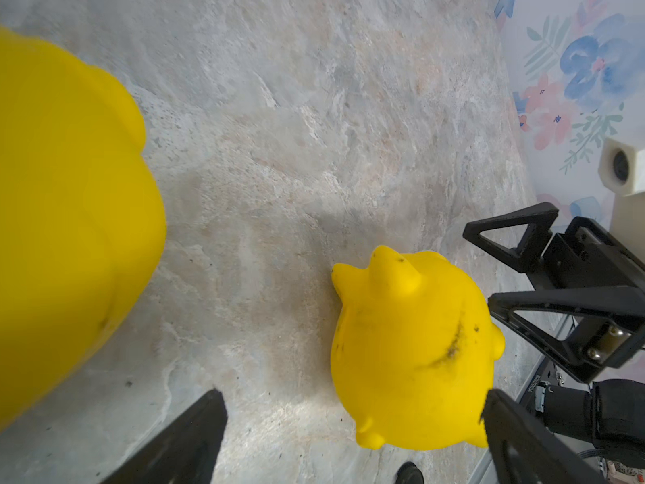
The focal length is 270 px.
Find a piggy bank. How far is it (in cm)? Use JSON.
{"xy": [417, 341], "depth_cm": 13.7}
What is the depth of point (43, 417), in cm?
11.1
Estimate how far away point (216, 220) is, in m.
0.16
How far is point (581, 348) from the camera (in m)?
0.18
